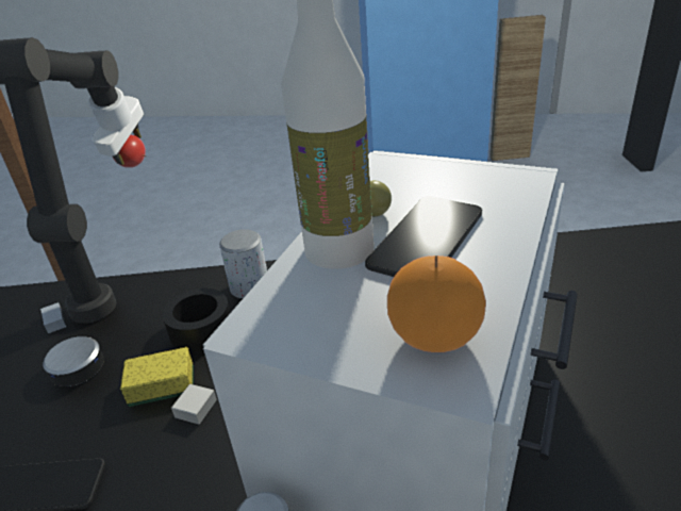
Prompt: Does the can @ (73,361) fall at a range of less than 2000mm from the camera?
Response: yep

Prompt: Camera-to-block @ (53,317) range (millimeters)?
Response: 1017mm

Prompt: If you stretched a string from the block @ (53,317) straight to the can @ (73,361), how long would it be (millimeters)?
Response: 164mm

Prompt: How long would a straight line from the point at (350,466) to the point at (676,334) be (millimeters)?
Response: 634mm

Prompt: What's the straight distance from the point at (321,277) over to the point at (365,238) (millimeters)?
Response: 60mm

